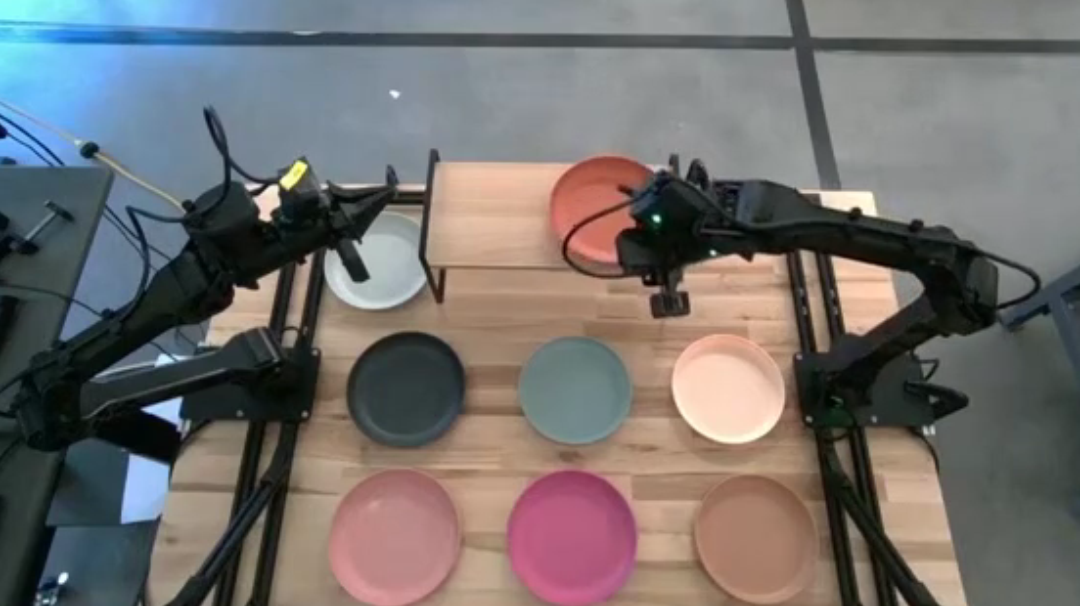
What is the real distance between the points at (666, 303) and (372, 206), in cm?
39.5
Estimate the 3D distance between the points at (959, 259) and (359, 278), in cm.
69.0
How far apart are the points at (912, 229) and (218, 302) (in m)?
0.774
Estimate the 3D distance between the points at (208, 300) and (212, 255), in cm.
5.2
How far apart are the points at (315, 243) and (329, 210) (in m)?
0.051
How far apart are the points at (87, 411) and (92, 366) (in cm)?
8.5
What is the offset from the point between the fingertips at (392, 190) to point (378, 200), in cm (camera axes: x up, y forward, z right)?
-1.5, -1.8, -1.3
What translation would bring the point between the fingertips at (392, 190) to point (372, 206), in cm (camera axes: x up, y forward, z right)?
-2.3, -2.0, -2.0
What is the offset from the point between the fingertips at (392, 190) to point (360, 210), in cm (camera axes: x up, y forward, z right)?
-3.0, -3.1, -3.1
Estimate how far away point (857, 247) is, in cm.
65.6
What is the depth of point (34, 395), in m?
0.736
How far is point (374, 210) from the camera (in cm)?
79.3
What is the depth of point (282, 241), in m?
0.741
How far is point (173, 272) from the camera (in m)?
0.720
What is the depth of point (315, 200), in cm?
71.0
